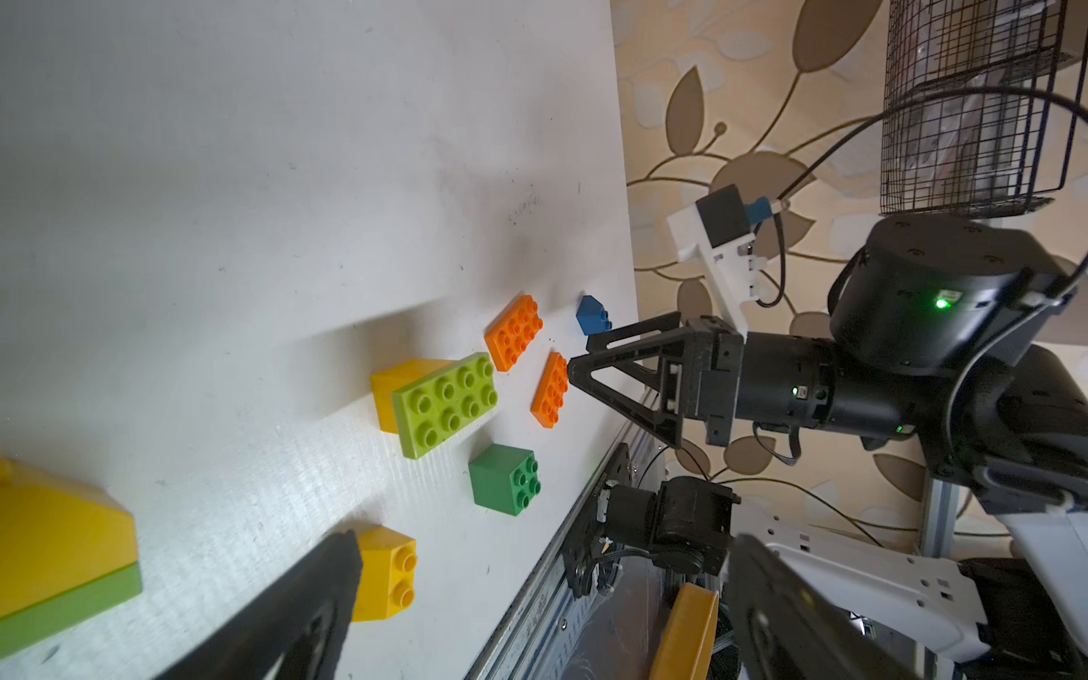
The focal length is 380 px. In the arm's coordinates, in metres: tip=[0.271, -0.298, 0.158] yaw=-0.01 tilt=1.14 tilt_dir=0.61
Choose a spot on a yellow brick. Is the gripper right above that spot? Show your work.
Yellow brick: pixel (387, 548)
Where the gripper would land: (262, 479)
Offset right in the image ≈ 0.045 m
Offset up in the image ≈ -0.039 m
Image right, in the arm's axes = (cos(yaw), sin(yaw)) = (cos(-0.01), sin(-0.01)) = (1.000, -0.010)
Image up, in the arm's axes = (-sin(yaw), cos(yaw)) = (0.010, 1.000)
Move = offset right × image right + offset up × image up = 0.045 × (1.000, -0.010) + (-0.039) × (0.010, 1.000) = (0.045, -0.039) m
Goal = tip + move = (0.271, -0.298) + (0.045, -0.039) = (0.316, -0.337) m
Length of the move = √(0.045² + (-0.039)²) = 0.060 m
Lined up (within 0.02 m)? 0.060 ≥ 0.02, so no
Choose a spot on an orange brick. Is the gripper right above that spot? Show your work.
Orange brick: pixel (553, 383)
Where the gripper would land: (262, 479)
Offset right in the image ≈ 0.238 m
Offset up in the image ≈ 0.033 m
Image right, in the arm's axes = (cos(yaw), sin(yaw)) = (cos(-0.01), sin(-0.01)) = (1.000, -0.010)
Image up, in the arm's axes = (-sin(yaw), cos(yaw)) = (0.010, 1.000)
Move = offset right × image right + offset up × image up = 0.238 × (1.000, -0.010) + 0.033 × (0.010, 1.000) = (0.238, 0.031) m
Goal = tip + move = (0.271, -0.298) + (0.238, 0.031) = (0.509, -0.267) m
Length of the move = √(0.238² + 0.031²) = 0.240 m
Lined up (within 0.02 m)? 0.240 ≥ 0.02, so no
